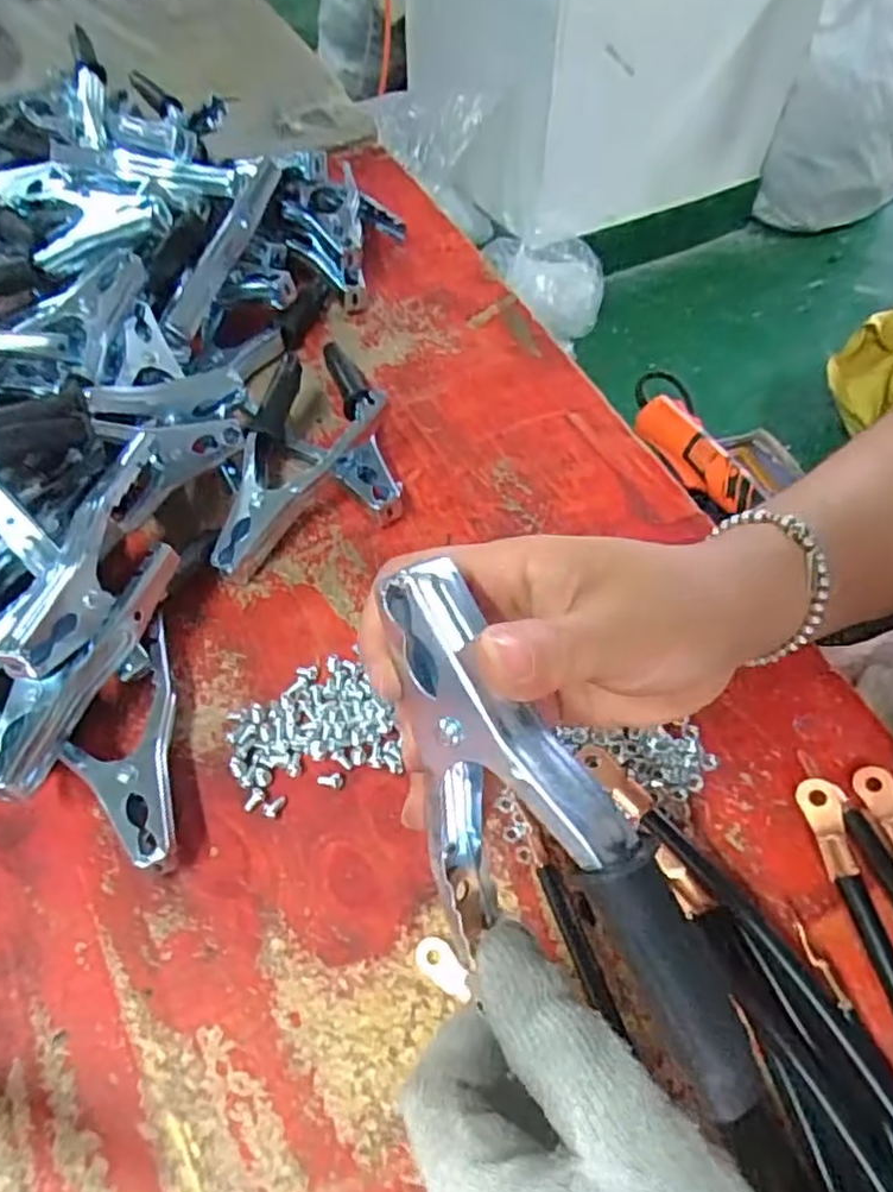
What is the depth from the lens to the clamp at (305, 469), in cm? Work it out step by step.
Edge pixels: (334, 343), (226, 579)
Actual size parallel to the image plane ~ 15.6 cm
Size in the image = sqrt((334 - 226)**2 + (579 - 343)**2) = 260 px
Focal length ~ 750 px
Depth = focal length * actual size / size in the image = 750 * 15.6 / 260 = 45.0 cm
